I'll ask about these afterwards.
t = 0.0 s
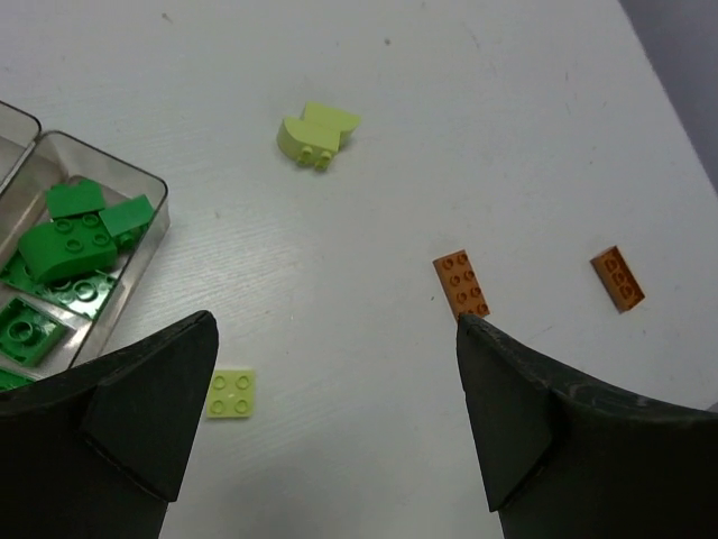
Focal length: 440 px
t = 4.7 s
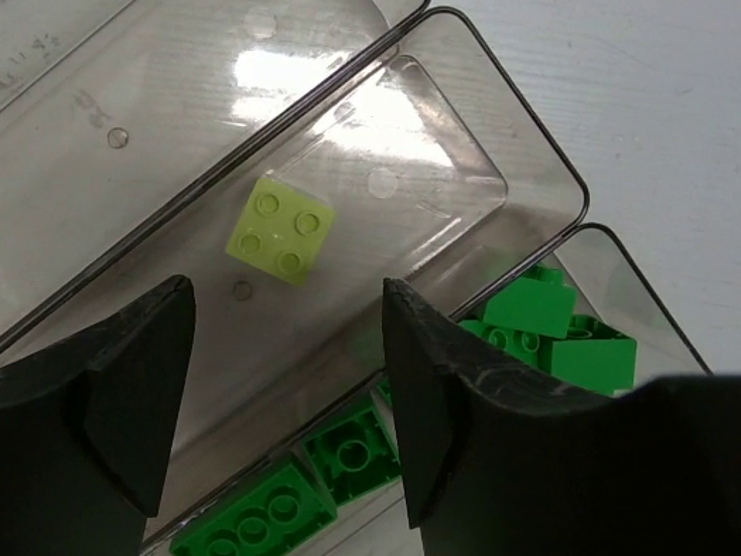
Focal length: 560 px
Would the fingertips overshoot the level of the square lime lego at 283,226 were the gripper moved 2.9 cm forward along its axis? no
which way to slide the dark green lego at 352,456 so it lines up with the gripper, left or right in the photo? left
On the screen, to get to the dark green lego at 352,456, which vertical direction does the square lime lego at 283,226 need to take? down
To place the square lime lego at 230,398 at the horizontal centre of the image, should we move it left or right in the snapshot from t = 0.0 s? right
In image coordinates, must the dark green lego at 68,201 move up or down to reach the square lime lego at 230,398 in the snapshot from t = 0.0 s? down
